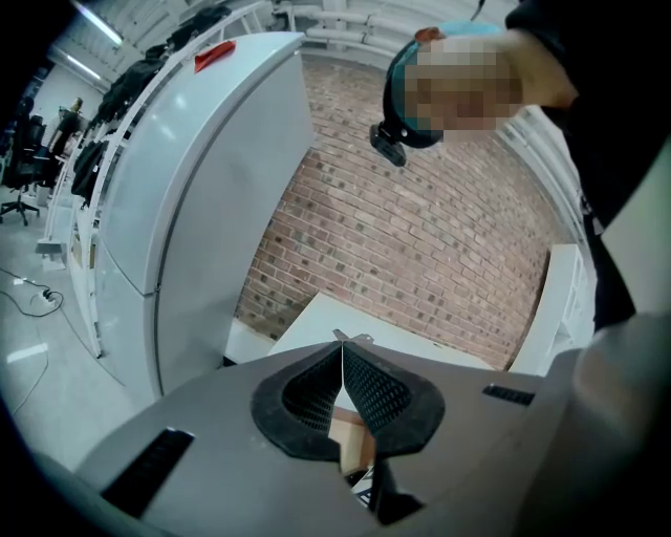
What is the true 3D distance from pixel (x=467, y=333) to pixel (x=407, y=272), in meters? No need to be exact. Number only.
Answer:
0.62
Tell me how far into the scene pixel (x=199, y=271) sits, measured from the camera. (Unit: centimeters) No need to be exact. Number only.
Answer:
41
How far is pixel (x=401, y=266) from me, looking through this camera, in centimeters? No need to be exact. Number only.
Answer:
80
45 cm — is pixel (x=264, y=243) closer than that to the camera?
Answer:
no
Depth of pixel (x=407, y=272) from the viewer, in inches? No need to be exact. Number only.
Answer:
32
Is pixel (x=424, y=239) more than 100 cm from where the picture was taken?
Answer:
no
